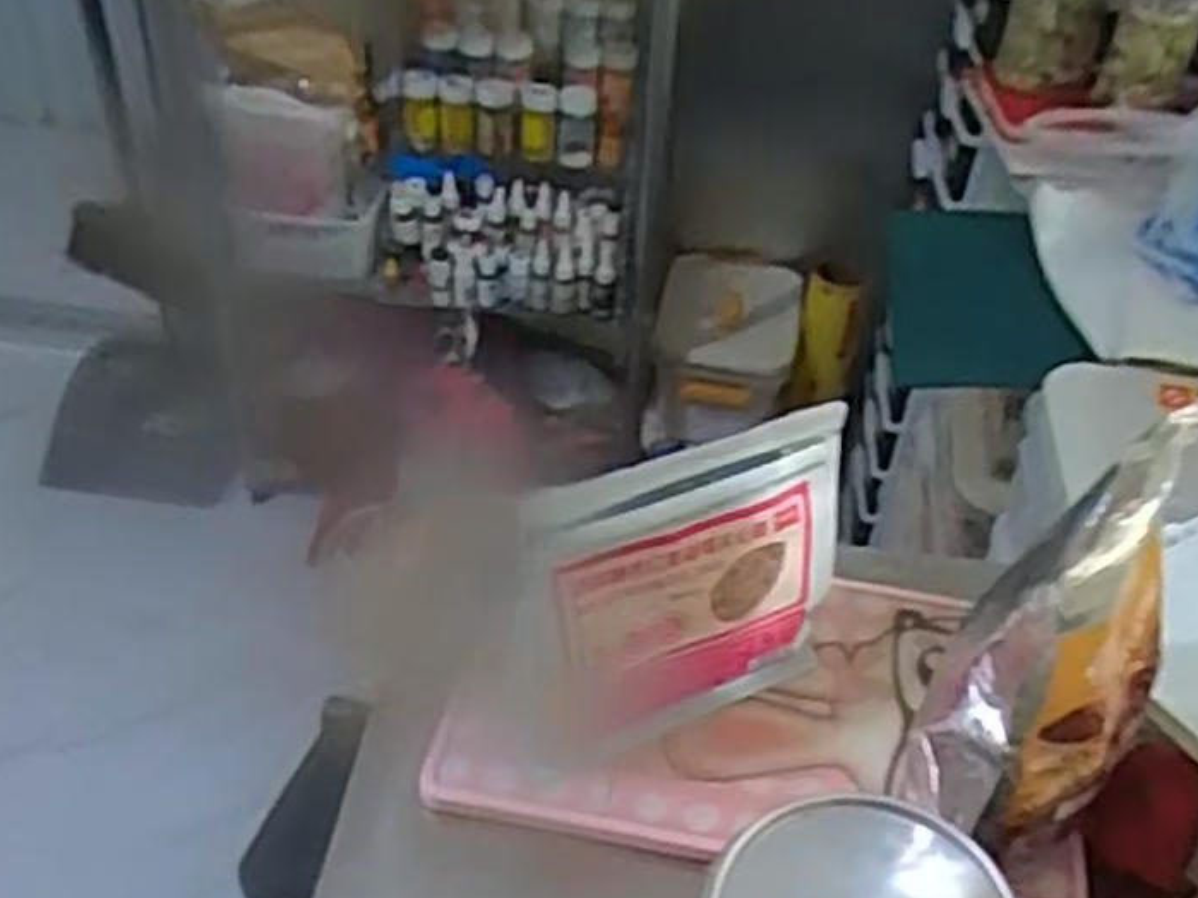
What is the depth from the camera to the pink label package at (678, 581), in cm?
71.8
